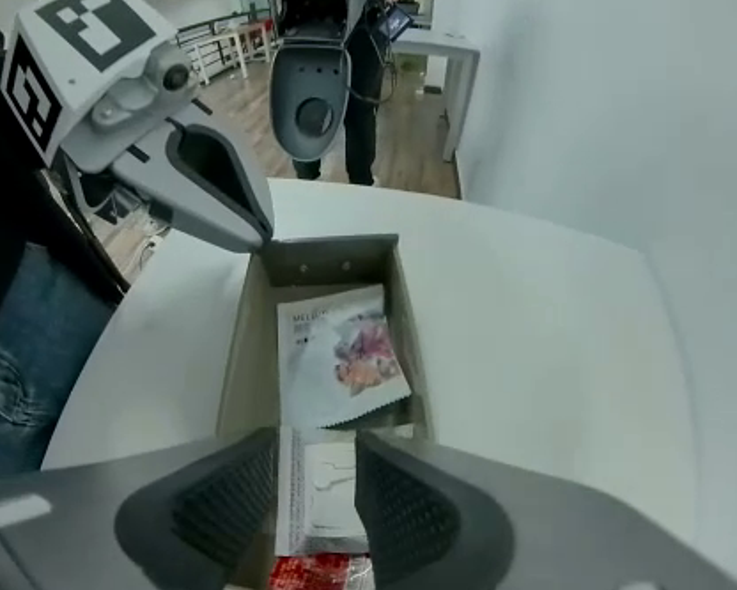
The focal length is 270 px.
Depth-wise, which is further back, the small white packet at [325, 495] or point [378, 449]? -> The small white packet at [325, 495]
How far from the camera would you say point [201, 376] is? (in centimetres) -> 17.9 cm
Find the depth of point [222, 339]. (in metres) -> 0.197 m
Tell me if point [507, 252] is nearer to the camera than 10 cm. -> No
